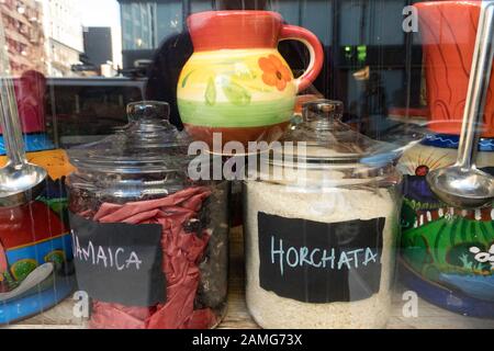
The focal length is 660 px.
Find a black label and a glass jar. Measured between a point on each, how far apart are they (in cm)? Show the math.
Black label: at (320, 258), depth ≈ 72.9 cm
Glass jar: at (323, 227), depth ≈ 72.1 cm
Offset across the image ≈ 3.5 cm
Depth offset = 72.9 - 72.1 = 0.8 cm
Total distance = √(offset across the image² + depth offset²) = √(3.5² + 0.8²) = 3.6 cm
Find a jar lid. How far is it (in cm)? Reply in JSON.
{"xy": [333, 153], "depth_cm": 74.7}
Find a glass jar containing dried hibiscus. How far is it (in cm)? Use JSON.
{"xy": [147, 227], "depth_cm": 70.9}
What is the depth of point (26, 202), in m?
0.767
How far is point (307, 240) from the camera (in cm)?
72.6
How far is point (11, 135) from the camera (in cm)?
75.7
